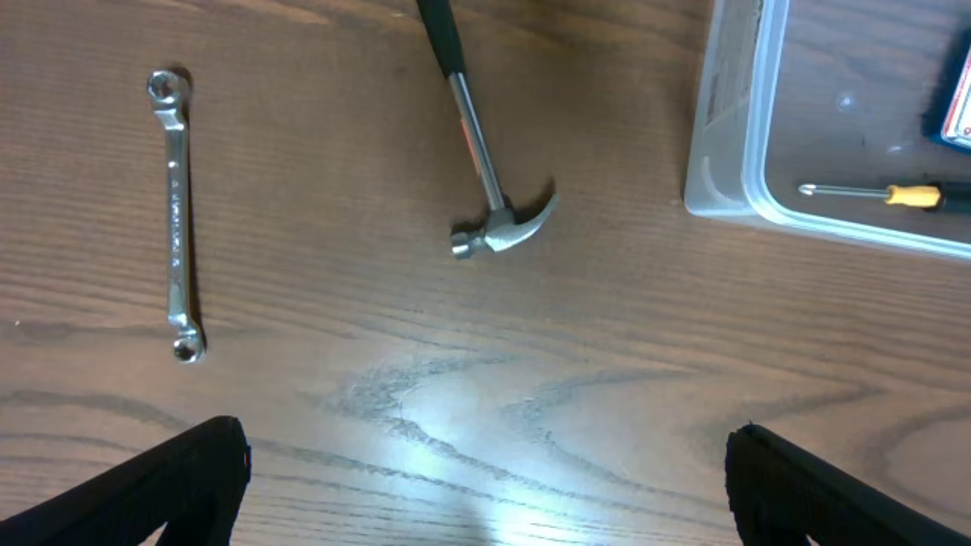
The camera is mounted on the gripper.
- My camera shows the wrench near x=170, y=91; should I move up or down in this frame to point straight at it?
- Up.
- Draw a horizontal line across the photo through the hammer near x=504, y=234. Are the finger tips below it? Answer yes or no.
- Yes.
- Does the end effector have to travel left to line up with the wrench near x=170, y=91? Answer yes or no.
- Yes.
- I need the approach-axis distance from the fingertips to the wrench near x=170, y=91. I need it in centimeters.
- 22.7 cm.
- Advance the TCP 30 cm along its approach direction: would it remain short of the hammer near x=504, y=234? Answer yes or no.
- No.
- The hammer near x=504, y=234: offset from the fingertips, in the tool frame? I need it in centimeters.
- 0.9 cm to the right, then 2.9 cm down, then 18.6 cm forward.
